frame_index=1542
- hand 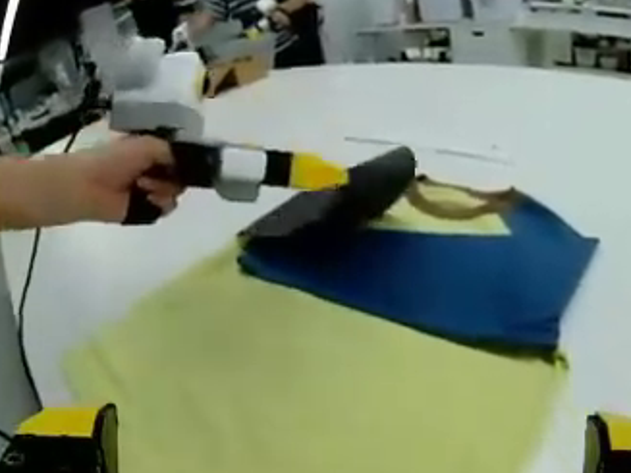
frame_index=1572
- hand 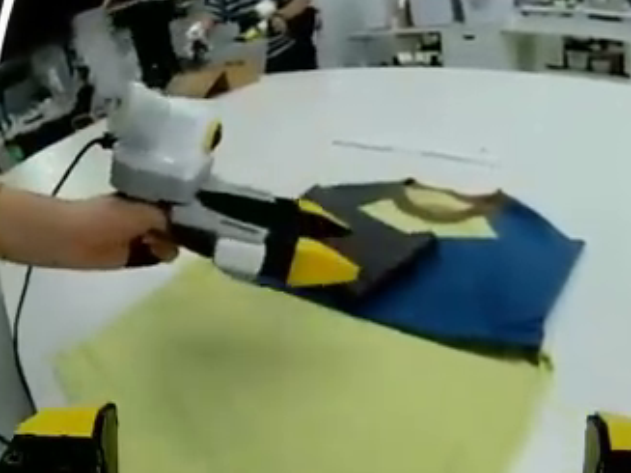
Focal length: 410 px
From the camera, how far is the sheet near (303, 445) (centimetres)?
23.0
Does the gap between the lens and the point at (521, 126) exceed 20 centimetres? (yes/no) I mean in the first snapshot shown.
yes
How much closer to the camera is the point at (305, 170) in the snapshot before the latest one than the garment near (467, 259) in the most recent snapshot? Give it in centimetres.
5.9
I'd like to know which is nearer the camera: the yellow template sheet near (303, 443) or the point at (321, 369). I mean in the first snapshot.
yellow template sheet near (303, 443)
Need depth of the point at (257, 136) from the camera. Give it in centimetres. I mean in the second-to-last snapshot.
79.2
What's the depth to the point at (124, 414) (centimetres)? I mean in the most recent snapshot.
27.6
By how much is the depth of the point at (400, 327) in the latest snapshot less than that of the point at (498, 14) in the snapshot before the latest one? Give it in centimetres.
173.8
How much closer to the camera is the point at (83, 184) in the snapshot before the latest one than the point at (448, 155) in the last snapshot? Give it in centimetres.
28.9
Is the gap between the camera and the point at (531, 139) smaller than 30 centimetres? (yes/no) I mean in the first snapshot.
no
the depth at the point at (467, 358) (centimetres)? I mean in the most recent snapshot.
25.3
